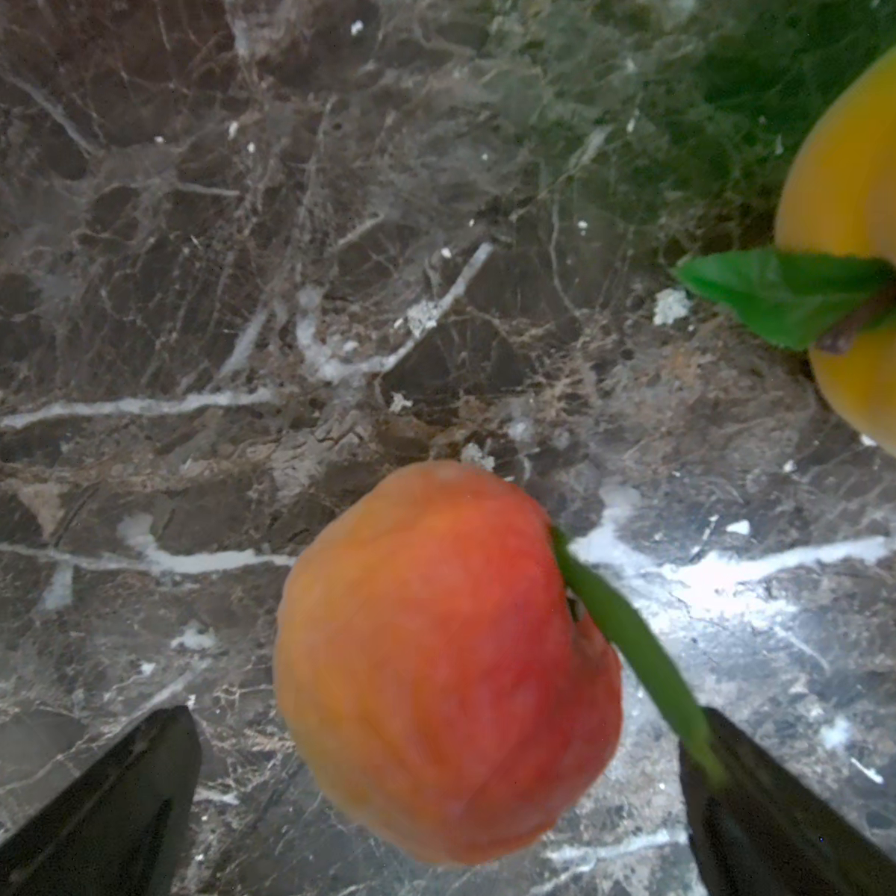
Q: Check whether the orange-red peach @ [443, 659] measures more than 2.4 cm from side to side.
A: yes
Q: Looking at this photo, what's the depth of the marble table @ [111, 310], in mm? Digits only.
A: 138
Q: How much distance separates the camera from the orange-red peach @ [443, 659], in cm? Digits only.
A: 7.5
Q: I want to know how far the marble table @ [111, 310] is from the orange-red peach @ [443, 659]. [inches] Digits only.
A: 5.0
